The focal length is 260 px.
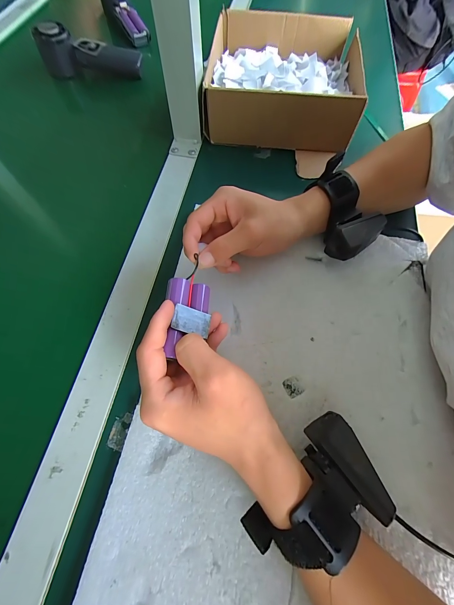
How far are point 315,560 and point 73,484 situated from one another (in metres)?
0.189

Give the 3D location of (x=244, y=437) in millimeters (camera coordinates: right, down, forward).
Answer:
(10, 82, 159)

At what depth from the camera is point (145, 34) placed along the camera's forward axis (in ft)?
1.610

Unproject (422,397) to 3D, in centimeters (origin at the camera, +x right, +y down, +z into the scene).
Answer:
(17.6, 8.6, 23.8)

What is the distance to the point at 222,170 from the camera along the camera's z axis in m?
0.377

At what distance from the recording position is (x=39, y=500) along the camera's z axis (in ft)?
0.689

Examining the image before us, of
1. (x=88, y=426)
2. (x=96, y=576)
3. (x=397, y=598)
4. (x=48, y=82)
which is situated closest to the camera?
(x=397, y=598)

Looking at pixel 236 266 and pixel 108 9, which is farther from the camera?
pixel 108 9

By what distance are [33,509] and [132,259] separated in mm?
236

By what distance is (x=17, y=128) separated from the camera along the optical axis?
51.2 centimetres

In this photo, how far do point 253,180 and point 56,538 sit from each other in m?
0.436

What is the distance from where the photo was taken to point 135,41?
50.4 cm

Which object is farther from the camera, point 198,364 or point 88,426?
point 88,426

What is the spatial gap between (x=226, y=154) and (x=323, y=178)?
0.582 ft

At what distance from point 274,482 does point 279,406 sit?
0.082 metres

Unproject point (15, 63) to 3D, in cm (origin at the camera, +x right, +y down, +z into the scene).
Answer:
(-34.2, -38.6, 42.5)

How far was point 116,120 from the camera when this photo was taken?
53.0 centimetres

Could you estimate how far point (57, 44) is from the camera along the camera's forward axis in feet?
1.374

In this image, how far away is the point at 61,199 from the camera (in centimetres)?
65.8

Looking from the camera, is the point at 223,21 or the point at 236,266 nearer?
the point at 236,266

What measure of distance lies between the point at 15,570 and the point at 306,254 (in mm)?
367

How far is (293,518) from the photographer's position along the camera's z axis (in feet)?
0.497

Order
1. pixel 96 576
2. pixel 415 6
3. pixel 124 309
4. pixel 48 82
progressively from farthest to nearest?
pixel 415 6
pixel 48 82
pixel 124 309
pixel 96 576
